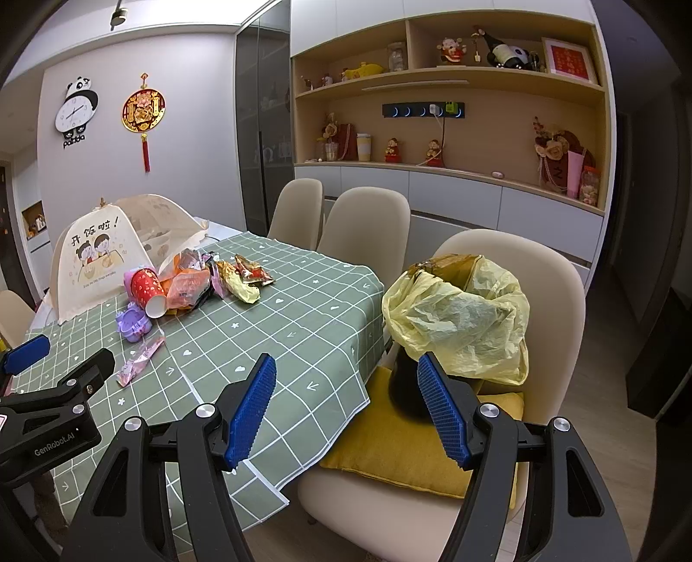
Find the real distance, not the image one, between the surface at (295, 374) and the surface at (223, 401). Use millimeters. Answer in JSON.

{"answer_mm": 270}

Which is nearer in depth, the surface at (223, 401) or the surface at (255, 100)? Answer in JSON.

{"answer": "surface at (223, 401)"}

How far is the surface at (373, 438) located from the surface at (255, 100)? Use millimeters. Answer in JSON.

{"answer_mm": 2198}

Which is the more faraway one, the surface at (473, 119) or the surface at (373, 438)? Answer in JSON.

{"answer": "surface at (473, 119)"}

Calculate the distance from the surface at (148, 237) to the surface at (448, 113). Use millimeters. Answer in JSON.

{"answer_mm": 1439}

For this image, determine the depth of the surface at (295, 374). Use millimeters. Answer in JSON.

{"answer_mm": 339}

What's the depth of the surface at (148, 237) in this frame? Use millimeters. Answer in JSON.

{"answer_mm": 788}

